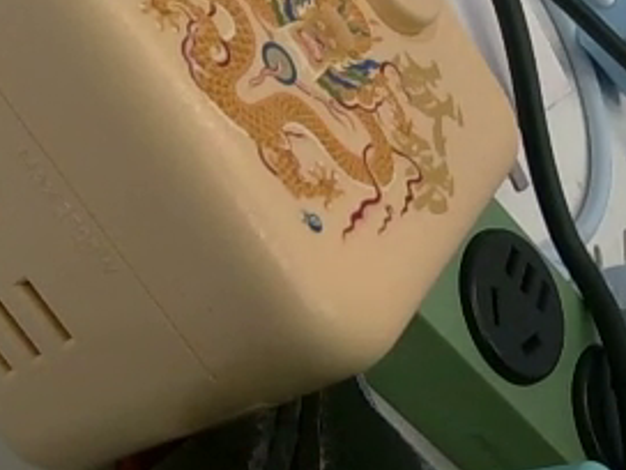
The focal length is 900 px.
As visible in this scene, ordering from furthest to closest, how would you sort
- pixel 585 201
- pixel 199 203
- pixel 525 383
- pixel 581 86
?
pixel 581 86, pixel 585 201, pixel 525 383, pixel 199 203

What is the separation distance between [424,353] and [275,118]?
127 mm

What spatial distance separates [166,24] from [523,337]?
149 mm

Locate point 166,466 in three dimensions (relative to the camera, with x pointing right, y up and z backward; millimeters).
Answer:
(-15, -23, -93)

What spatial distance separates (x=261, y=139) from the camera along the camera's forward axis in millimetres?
81

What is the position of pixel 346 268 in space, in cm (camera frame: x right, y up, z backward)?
(0.3, -0.3, -8.3)

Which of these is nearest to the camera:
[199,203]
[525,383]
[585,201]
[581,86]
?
[199,203]

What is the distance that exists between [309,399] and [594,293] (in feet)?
0.46

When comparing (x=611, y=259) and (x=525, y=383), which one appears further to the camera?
(x=611, y=259)

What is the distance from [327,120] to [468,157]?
0.068 ft

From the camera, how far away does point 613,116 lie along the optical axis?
1.129 ft

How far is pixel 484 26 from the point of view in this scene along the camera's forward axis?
28.2 centimetres

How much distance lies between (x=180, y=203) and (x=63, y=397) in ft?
0.10

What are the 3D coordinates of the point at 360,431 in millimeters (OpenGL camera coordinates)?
(5, -22, -101)

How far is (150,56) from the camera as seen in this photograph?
76mm

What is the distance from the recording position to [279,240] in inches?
3.10

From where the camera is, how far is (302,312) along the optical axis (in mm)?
79

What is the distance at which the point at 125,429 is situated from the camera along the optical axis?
97 mm

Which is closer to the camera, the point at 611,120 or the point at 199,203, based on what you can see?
the point at 199,203

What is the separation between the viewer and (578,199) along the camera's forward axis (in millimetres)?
298

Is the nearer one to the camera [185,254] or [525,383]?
[185,254]

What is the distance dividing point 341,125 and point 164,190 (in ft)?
0.06

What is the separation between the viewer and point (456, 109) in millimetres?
101
